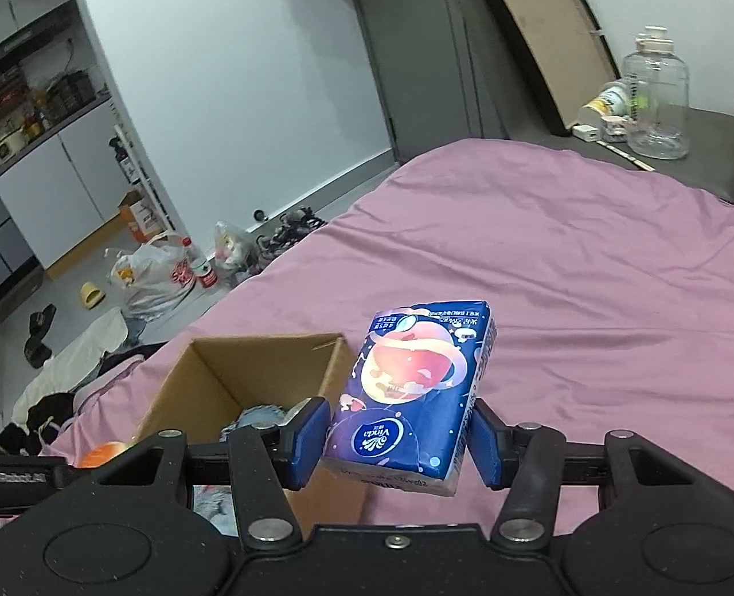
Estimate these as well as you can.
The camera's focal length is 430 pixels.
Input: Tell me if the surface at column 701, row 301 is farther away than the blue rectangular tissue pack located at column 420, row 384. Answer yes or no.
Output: yes
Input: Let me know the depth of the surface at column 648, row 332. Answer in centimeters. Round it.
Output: 29
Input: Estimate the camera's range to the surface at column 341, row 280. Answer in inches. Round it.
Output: 18
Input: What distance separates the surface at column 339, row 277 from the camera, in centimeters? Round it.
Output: 47
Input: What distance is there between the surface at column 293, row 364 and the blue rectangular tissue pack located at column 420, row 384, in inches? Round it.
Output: 8
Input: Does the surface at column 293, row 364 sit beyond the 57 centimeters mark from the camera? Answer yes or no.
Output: no
